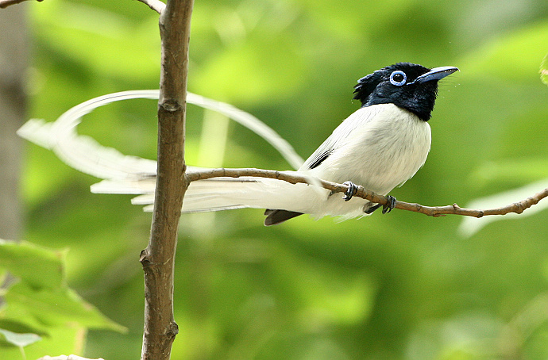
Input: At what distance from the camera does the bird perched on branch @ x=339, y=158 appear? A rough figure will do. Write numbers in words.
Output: forty-three centimetres
